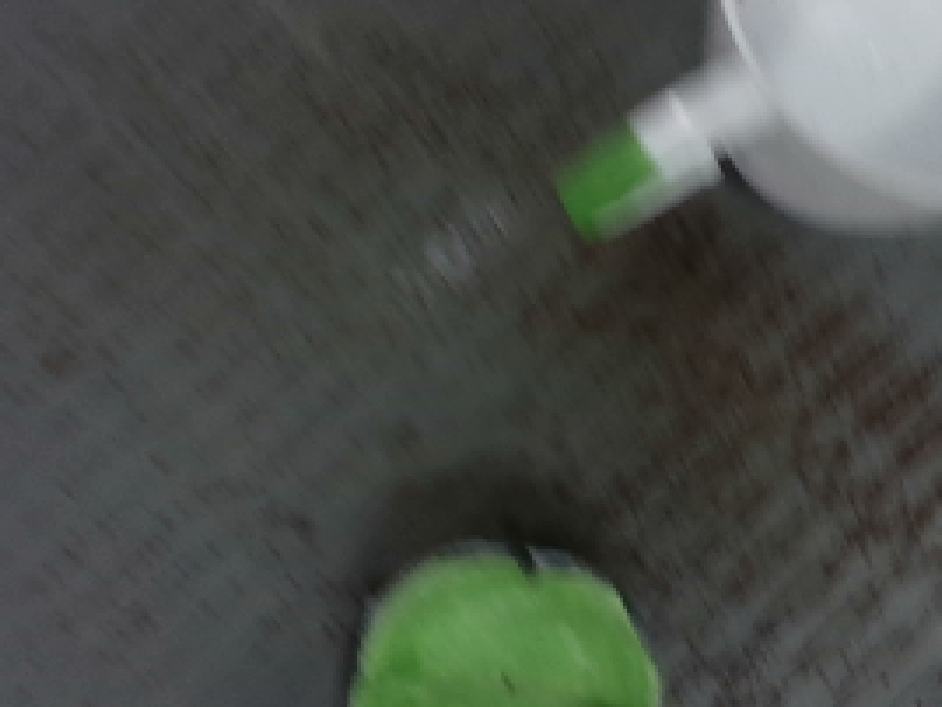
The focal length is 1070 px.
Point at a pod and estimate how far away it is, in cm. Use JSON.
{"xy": [506, 666], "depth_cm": 18.0}
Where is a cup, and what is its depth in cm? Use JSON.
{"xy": [891, 54], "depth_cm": 20.3}
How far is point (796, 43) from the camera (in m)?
0.204
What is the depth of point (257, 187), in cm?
21.7
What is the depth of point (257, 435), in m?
0.215
